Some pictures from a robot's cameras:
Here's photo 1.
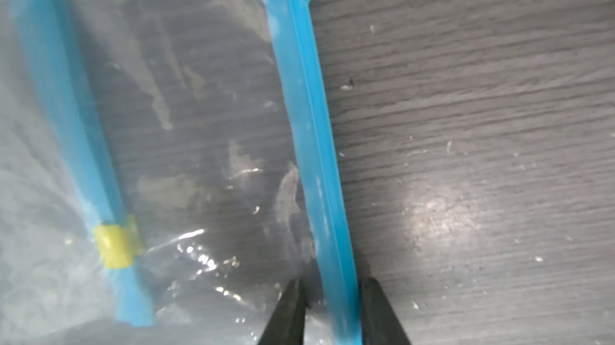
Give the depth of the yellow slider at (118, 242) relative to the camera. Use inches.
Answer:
3.3 in
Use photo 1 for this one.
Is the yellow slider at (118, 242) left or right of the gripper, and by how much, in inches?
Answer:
2.6 in to the left
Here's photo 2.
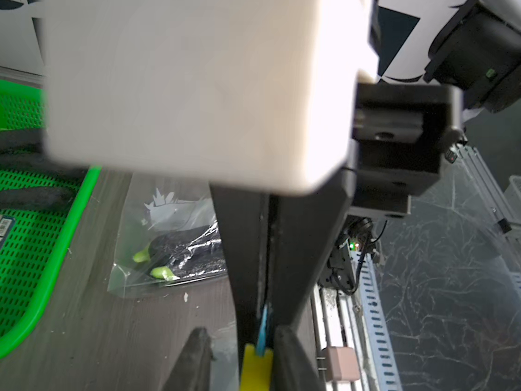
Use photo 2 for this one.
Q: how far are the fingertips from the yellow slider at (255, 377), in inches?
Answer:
0.4 in
